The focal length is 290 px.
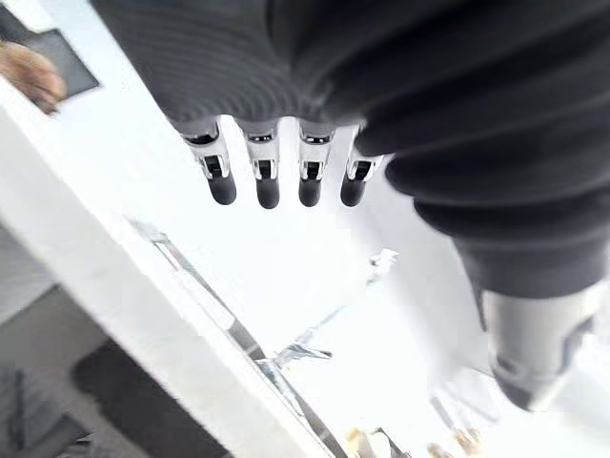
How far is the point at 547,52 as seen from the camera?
6.4 centimetres

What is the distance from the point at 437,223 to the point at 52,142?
0.296m

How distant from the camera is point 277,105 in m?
0.124

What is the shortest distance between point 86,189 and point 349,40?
262 mm

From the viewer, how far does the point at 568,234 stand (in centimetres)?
8.7

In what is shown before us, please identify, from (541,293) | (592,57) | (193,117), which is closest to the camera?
(592,57)

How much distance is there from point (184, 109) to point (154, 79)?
0.015 meters

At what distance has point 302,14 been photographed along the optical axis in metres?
0.080

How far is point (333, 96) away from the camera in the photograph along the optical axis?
9.8 centimetres

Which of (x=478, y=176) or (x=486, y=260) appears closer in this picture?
(x=478, y=176)

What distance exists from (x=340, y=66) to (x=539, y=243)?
0.084 meters

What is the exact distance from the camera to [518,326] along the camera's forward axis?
0.126m

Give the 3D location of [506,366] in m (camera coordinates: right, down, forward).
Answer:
(0.100, 0.068, 0.148)

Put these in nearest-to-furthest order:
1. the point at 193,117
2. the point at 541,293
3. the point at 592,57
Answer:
the point at 592,57
the point at 541,293
the point at 193,117

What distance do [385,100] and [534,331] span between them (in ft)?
0.377

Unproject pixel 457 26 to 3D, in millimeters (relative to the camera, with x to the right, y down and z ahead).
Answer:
(34, -49, 67)

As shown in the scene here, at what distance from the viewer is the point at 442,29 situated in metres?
0.069

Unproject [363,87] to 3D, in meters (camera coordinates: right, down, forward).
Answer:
(0.015, -0.045, 0.088)

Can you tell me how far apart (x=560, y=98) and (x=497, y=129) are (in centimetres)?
1.4

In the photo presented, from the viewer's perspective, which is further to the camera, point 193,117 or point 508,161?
point 193,117

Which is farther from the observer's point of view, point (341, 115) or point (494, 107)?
point (341, 115)

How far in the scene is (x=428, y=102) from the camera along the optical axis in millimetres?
82

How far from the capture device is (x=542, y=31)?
0.062 m
